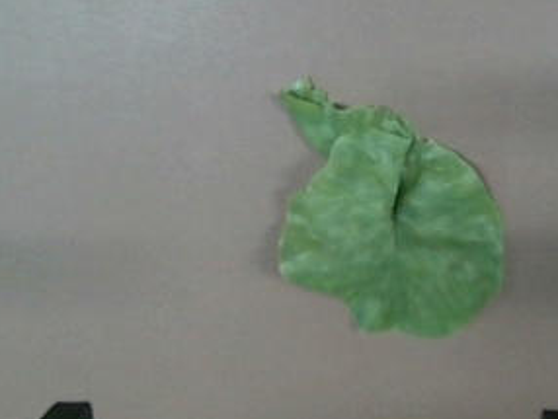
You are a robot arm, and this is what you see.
[request] What's the camera's distance to the dark green lettuce at (393, 230)?
1) 21.2 inches
2) 30.9 inches
3) 10.0 inches
4) 14.5 inches
[reply] 4
[request] Determine whether the surface at (168, 281) is positioned at a distance of less than 30 inches from the camera.
1) Yes
2) No
[reply] 1
[request] Could you estimate how far the surface at (324, 322) is from the camera?
1) 7.4 inches
2) 15.5 inches
[reply] 2
[request] The surface at (127, 53) — depth?
1) 28.8 inches
2) 14.6 inches
[reply] 2
[request] The surface at (45, 297) — depth?
1) 61.8 inches
2) 31.4 inches
3) 15.9 inches
[reply] 3
[request] Any idea how far the surface at (80, 8) is from the dark green lettuce at (393, 230)?
1) 4.8 inches
2) 7.3 inches
3) 3.2 inches
4) 2.1 inches
[reply] 2
[request] Camera distance of the surface at (475, 342)?
1) 15.3 inches
2) 10.0 inches
[reply] 1
[request] What is the distance between the camera and the surface at (258, 250)?
1) 43.4 inches
2) 25.7 inches
3) 73.1 inches
4) 15.3 inches
[reply] 4
